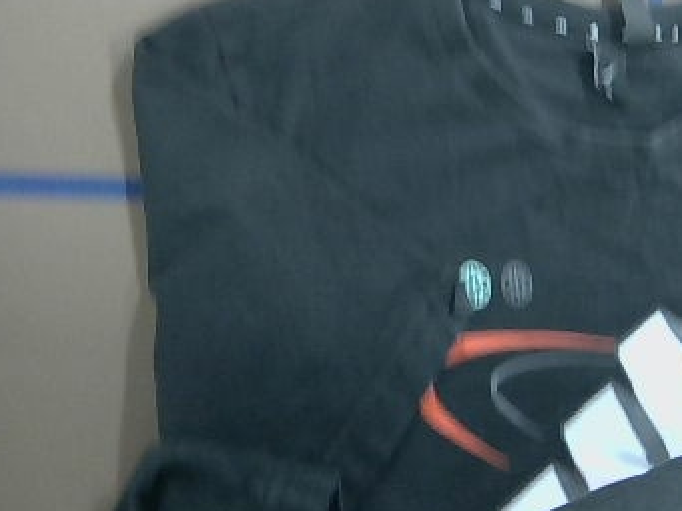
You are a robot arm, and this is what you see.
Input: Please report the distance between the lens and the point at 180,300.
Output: Approx. 15.6 inches.
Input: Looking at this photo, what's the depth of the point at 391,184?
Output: Approx. 17.2 inches.
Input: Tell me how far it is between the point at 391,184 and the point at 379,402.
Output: Approx. 4.0 inches.
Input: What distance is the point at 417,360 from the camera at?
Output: Approx. 16.5 inches.
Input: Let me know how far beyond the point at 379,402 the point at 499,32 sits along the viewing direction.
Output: Approx. 2.8 inches.
